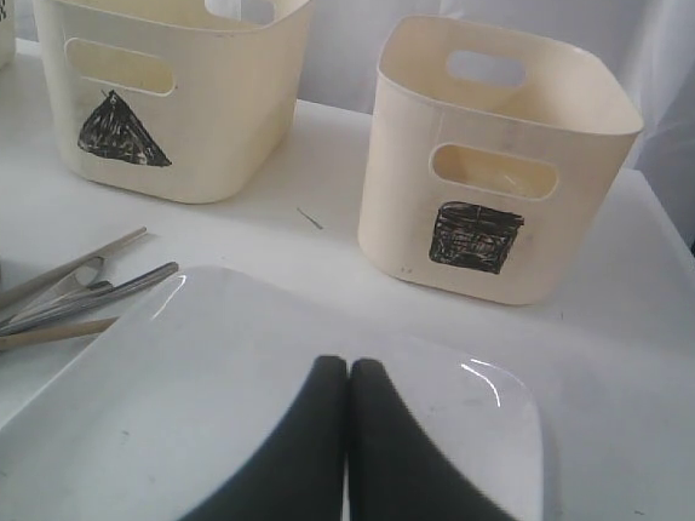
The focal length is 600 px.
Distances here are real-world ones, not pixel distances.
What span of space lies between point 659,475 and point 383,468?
0.339 m

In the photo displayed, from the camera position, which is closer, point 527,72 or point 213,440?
point 213,440

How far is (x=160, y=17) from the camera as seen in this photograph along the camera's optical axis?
619 mm

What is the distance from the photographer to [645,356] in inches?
17.13

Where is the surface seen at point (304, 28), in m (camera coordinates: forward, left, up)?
(0.542, 0.039, 0.213)

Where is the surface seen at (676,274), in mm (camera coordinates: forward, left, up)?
(526, -287, -12)

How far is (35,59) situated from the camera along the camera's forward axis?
70.1cm

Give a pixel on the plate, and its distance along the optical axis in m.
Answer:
[205,383], 0.355 m

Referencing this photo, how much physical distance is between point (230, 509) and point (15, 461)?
10.93 inches

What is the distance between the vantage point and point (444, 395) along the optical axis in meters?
0.370

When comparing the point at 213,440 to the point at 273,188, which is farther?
the point at 273,188

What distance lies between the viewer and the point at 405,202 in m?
0.420

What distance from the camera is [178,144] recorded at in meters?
0.469

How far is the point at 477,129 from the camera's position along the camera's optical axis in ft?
1.216

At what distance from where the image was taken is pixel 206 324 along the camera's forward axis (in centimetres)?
39.2

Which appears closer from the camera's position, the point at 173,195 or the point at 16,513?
the point at 16,513

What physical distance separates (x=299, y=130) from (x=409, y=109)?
304 mm

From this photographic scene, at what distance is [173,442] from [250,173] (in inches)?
11.27
